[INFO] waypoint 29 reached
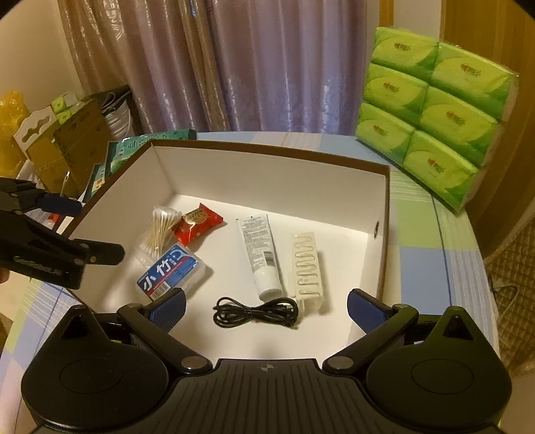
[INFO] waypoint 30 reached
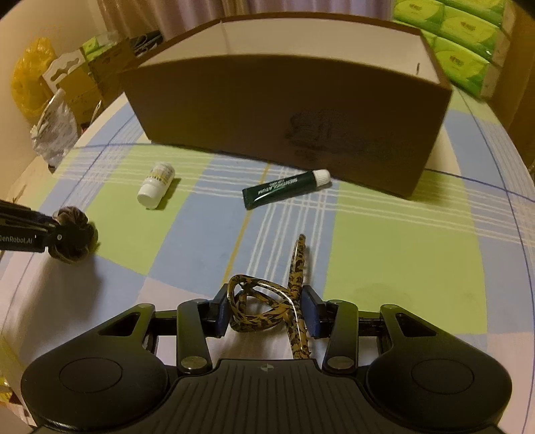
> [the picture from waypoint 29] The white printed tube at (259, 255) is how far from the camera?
about 30.1 centimetres
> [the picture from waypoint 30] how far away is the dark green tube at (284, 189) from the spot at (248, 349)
about 13.9 centimetres
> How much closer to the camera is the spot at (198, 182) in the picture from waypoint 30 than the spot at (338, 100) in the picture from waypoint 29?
90.8 centimetres
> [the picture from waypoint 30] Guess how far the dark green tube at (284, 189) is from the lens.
about 22.4 centimetres
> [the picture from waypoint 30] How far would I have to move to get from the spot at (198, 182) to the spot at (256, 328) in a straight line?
about 17.7 centimetres
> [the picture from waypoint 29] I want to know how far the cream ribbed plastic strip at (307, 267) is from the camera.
about 26.2 centimetres
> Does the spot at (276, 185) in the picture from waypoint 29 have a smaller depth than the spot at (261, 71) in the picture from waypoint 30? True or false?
false
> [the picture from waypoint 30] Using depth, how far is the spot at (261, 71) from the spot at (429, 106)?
about 12.7 centimetres
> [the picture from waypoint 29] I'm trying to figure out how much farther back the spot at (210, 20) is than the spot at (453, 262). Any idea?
about 60.8 centimetres
